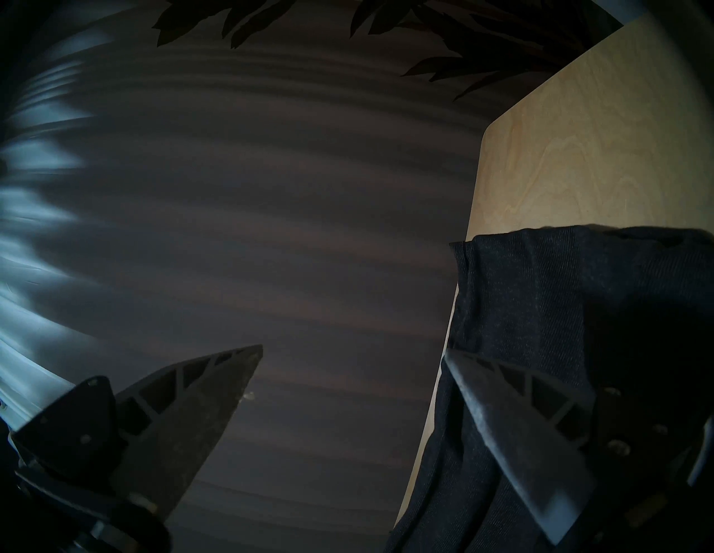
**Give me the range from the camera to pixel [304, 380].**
868 millimetres

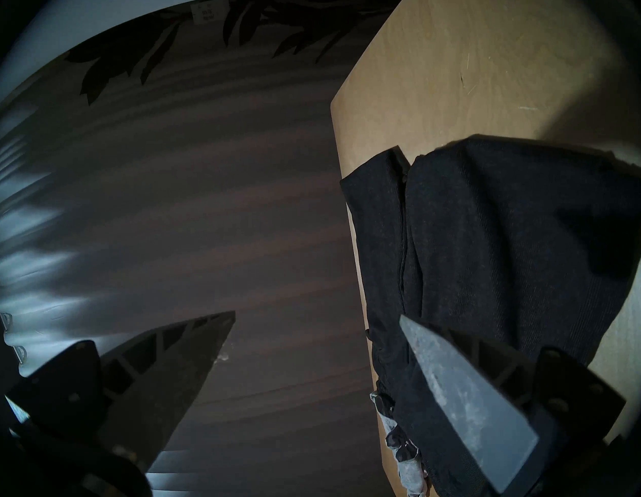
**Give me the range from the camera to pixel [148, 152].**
923 millimetres

